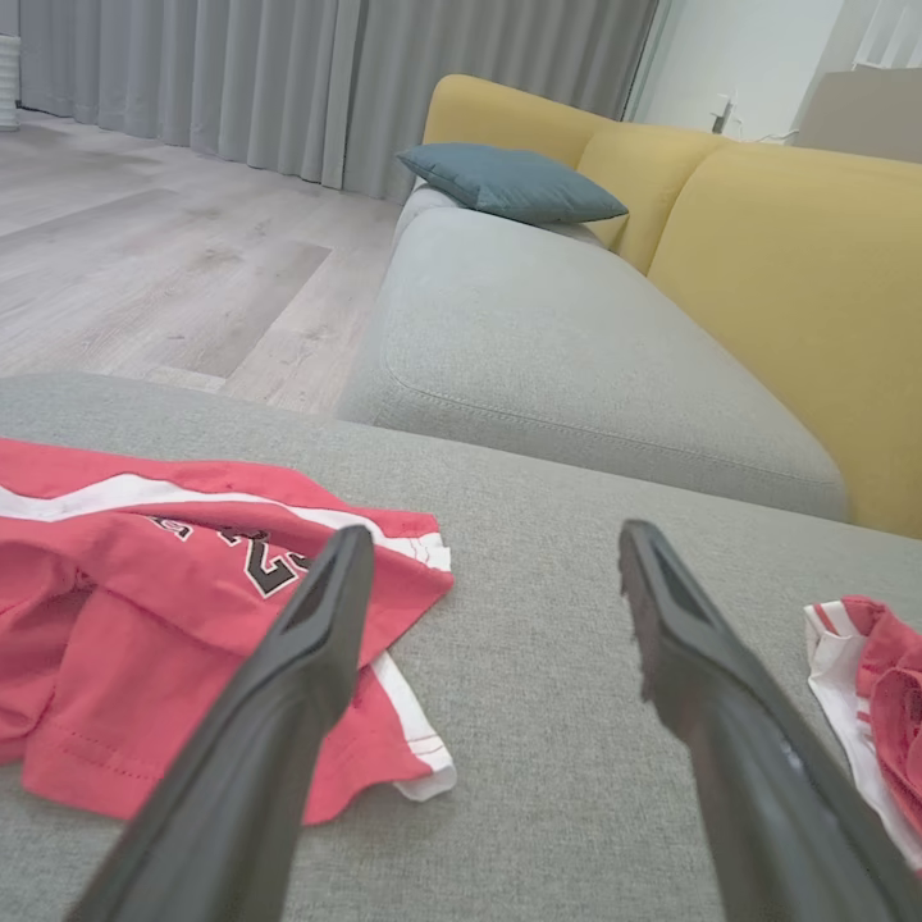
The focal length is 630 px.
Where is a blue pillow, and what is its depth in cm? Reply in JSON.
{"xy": [511, 183], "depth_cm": 155.9}
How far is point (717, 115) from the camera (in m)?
2.10
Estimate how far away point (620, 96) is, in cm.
325.9
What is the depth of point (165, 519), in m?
0.22
